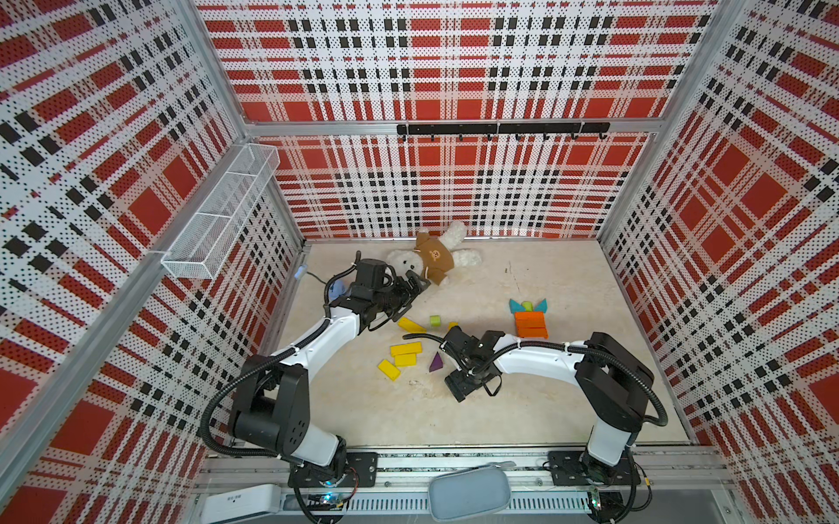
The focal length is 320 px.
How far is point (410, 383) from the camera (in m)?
0.89
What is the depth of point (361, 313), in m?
0.63
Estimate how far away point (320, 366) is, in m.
0.53
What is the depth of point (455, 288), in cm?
109.3
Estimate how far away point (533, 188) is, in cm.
112.6
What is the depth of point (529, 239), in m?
1.30
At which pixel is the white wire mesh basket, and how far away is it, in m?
(200, 252), 0.693 m
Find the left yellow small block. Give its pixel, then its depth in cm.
(390, 370), 90.6 cm
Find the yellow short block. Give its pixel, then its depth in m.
(401, 360), 0.915 m
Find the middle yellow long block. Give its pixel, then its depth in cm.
(410, 348), 95.0 cm
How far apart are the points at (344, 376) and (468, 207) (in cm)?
71.5
